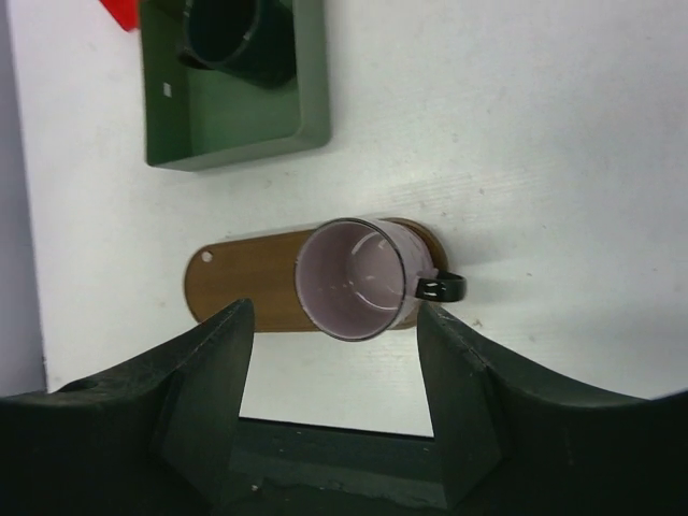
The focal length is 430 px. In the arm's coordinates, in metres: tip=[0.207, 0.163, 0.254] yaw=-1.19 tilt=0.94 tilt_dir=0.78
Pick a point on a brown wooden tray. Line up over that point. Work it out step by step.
Brown wooden tray: at (254, 268)
Spot straight below the gripper: (442, 278)
Offset right in the picture: about -0.216 m
Offset up in the picture: about -0.004 m
Picture right, in the arm's axes = (cos(yaw), sin(yaw)) = (cos(-1.19), sin(-1.19)) = (0.372, -0.928)
Picture up, in the arm's axes = (-sin(yaw), cos(yaw)) = (0.928, 0.372)
Move = offset right * picture right + offset up * picture up = -0.216 * (0.372, -0.928) + (-0.004) * (0.928, 0.372) = (-0.084, 0.199) m
Goal = tip + move = (0.207, 0.163) + (-0.084, 0.199) = (0.123, 0.362) m
Length of the move = sqrt((-0.084)^2 + 0.199^2) = 0.216 m
Lined up before the move (within 0.02 m)? 0.216 >= 0.02, so no
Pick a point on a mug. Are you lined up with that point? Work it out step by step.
Mug: at (363, 273)
Spot straight below the gripper: (442, 278)
Offset right in the picture: about -0.089 m
Offset up in the picture: about -0.004 m
Picture right, in the arm's axes = (cos(yaw), sin(yaw)) = (cos(-1.19), sin(-1.19)) = (0.372, -0.928)
Picture up, in the arm's axes = (-sin(yaw), cos(yaw)) = (0.928, 0.372)
Move = offset right * picture right + offset up * picture up = -0.089 * (0.372, -0.928) + (-0.004) * (0.928, 0.372) = (-0.037, 0.081) m
Goal = tip + move = (0.207, 0.163) + (-0.037, 0.081) = (0.170, 0.244) m
Length of the move = sqrt((-0.037)^2 + 0.081^2) = 0.089 m
Lined up (within 0.02 m)? 0.089 >= 0.02, so no
